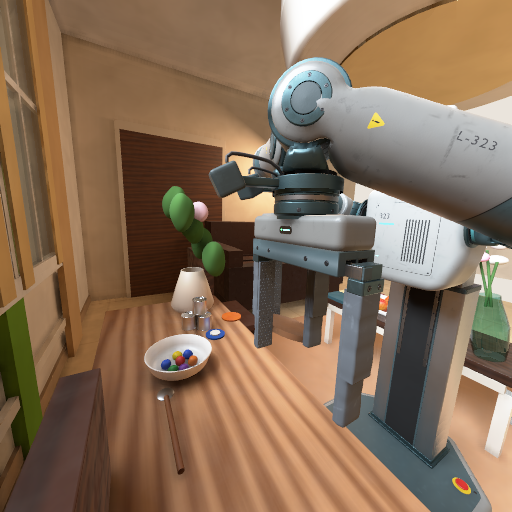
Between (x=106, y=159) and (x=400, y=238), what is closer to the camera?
(x=400, y=238)

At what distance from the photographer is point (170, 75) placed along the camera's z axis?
2892 mm

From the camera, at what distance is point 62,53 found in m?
2.37

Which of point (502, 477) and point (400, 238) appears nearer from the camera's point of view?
point (400, 238)

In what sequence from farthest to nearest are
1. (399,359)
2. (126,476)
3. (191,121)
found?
(191,121)
(399,359)
(126,476)

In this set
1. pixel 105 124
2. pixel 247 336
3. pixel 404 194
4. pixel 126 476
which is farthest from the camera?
pixel 105 124

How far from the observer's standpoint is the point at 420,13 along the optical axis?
35.96 inches

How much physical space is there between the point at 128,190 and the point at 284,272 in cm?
220.7

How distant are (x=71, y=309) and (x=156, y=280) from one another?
139.4cm

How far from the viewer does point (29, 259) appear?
1.11 meters

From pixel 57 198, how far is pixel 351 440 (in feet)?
7.09

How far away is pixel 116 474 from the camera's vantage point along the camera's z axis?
0.38 m

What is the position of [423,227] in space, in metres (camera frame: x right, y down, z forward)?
(0.468, -0.080, 0.631)

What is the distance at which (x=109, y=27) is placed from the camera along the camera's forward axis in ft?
7.46

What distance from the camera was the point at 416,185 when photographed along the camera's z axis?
0.18m

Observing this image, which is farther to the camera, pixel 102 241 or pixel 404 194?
pixel 102 241

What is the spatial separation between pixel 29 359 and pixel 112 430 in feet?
3.44

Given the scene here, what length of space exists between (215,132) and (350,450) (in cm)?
365.9

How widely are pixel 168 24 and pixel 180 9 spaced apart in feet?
0.80

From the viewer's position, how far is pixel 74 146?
8.411ft

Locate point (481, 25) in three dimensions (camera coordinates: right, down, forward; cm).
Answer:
(95.3, -97.4, 95.4)

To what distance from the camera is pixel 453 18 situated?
92.6 centimetres

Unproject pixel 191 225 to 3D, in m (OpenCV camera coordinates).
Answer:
(-0.273, -0.129, 0.955)
